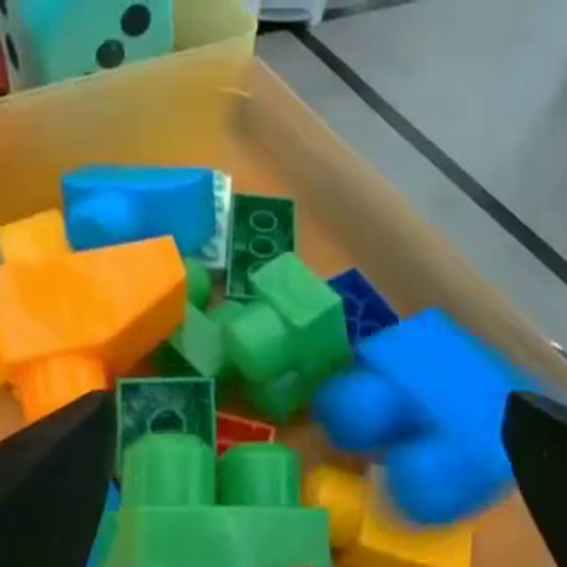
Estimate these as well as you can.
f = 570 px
grip width for the blue brick @ (426, 417): 6.7 cm
